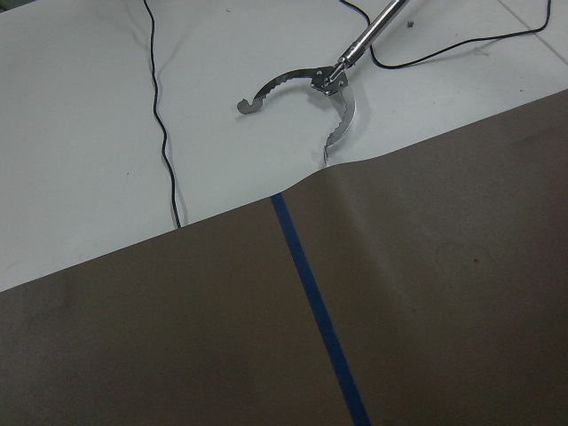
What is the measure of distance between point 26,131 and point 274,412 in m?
0.567

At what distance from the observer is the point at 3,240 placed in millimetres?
516

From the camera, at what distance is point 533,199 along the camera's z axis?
323 mm

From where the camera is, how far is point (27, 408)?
11.84 inches

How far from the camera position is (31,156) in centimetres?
58.3

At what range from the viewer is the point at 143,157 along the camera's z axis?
553 millimetres

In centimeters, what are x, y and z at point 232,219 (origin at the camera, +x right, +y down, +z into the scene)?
(-4.5, 0.4, 35.5)

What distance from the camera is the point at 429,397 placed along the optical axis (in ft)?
0.870

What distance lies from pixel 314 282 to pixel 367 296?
1.61 inches

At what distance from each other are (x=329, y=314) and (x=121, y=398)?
161mm

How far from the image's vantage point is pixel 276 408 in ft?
0.905

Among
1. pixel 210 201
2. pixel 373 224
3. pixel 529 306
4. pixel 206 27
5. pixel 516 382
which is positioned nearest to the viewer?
pixel 516 382

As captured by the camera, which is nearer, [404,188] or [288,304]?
[288,304]

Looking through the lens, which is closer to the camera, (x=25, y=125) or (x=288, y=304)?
(x=288, y=304)

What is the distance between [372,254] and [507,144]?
0.509 ft

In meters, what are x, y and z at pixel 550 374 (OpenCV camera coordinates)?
(0.169, 0.102, 0.261)

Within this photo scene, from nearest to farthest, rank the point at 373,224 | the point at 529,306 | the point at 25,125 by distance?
1. the point at 529,306
2. the point at 373,224
3. the point at 25,125

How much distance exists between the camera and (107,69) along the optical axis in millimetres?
657

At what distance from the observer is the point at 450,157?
35.3 centimetres

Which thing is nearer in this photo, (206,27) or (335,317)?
(335,317)

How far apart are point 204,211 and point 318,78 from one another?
0.230 meters

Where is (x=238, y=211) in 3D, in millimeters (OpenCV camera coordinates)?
(-40, -3, 358)

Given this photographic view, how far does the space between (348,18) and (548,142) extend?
0.394 m
